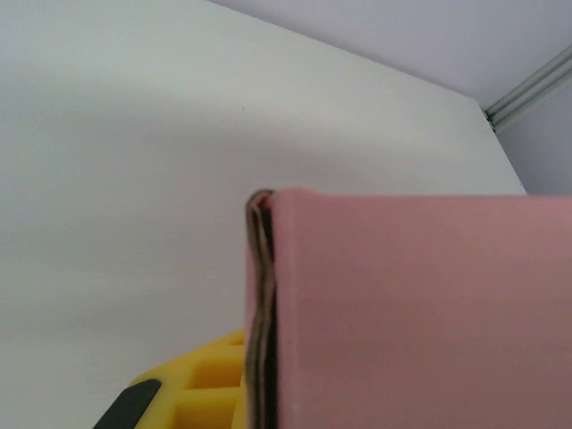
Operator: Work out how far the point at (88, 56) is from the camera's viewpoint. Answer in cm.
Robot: 30.4 cm.
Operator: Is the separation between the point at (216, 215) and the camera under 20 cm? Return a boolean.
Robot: False
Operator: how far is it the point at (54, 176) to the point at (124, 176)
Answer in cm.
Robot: 4.6 cm.
